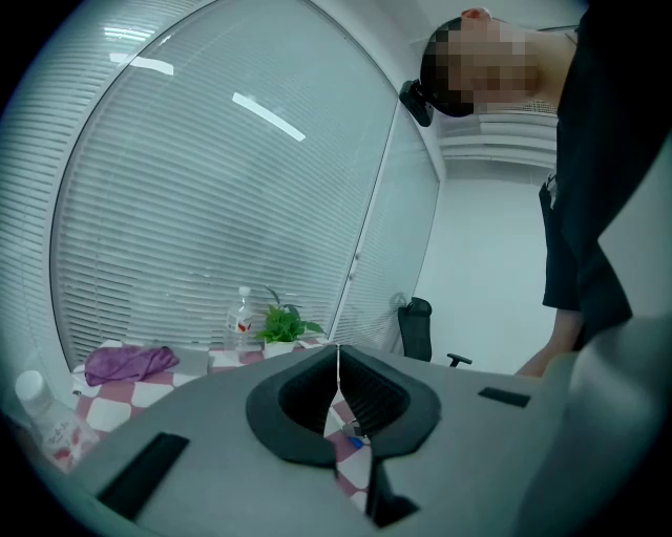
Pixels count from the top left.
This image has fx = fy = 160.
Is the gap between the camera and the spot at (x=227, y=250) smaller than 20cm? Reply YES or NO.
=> NO
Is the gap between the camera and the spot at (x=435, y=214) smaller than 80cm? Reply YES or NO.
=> NO
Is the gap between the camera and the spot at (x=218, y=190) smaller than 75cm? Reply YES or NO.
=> YES
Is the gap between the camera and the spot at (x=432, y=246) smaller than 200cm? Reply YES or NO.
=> YES
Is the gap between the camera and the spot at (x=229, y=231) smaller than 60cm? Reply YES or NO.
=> YES
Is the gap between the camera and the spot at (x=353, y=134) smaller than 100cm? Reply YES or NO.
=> YES
